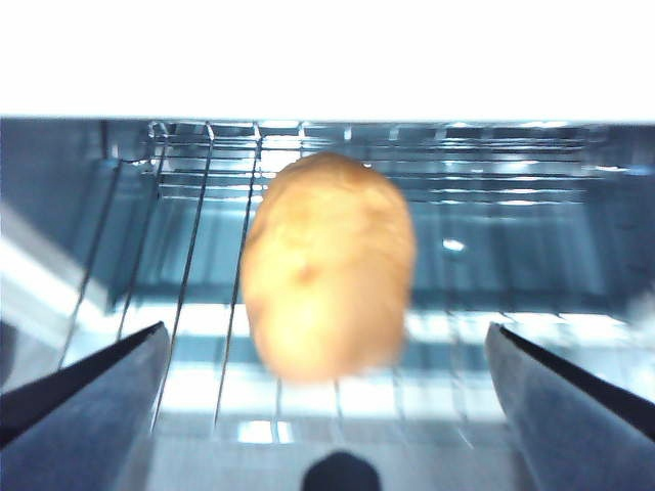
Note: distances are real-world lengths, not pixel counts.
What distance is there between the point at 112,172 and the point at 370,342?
0.156 m

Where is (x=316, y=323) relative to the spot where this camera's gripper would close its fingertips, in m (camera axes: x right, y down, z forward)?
(-0.006, -0.001, 0.010)

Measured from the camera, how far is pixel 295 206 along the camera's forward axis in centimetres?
16.1

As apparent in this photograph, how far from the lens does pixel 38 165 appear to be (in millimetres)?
170

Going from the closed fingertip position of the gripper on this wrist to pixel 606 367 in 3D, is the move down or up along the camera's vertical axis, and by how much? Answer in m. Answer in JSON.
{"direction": "down", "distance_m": 0.035}

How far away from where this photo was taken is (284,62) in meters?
0.090

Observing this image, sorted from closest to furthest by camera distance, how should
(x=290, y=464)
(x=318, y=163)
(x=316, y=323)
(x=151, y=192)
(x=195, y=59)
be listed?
(x=195, y=59) < (x=316, y=323) < (x=318, y=163) < (x=290, y=464) < (x=151, y=192)

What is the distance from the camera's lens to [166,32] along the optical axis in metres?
0.092

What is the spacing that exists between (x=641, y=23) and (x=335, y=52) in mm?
60

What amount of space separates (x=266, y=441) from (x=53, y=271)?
138mm

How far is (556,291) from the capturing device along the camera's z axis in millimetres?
248

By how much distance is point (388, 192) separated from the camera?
16.7 cm

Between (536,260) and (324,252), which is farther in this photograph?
(536,260)

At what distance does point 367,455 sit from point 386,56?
0.699ft

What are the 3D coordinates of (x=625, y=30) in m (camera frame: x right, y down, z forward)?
(0.057, -0.042, 0.090)

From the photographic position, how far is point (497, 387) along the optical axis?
0.322 ft

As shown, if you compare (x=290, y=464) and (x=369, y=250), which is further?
(x=290, y=464)

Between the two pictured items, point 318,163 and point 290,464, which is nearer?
point 318,163

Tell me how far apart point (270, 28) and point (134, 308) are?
0.615ft

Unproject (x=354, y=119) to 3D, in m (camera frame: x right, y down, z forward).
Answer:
(0.004, -0.024, 0.088)

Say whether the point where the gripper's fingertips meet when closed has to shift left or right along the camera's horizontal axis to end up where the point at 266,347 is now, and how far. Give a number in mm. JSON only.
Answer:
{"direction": "left", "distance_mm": 23}

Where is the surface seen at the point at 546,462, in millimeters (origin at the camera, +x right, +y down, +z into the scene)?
(33, 35, 74)

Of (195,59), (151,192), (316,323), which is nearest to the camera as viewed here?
(195,59)

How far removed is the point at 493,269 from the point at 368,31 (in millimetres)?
191

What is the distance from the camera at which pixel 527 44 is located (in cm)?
9.0

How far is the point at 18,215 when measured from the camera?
157mm

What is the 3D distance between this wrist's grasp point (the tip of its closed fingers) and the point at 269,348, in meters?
0.028
